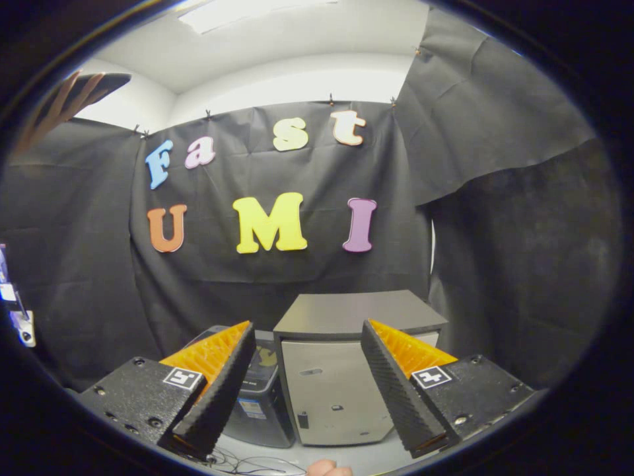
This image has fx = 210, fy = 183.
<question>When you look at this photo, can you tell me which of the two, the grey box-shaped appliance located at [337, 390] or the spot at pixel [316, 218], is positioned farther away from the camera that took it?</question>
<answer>The spot at pixel [316, 218] lies farther out.</answer>
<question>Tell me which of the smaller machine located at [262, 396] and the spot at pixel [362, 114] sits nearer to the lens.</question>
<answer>The smaller machine located at [262, 396], I think.</answer>
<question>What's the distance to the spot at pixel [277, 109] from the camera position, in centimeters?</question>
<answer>105.0 cm, roughly.</answer>
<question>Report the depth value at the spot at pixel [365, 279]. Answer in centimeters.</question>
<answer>Its depth is about 101.3 cm.</answer>
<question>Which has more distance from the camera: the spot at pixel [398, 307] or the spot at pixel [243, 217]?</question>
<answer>The spot at pixel [243, 217], it's more distant.</answer>
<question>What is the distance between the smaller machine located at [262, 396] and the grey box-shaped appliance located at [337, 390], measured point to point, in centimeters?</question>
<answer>Best guess: 21.1 cm.</answer>
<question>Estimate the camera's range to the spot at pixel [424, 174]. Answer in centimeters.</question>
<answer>I'd say 84.0 cm.</answer>
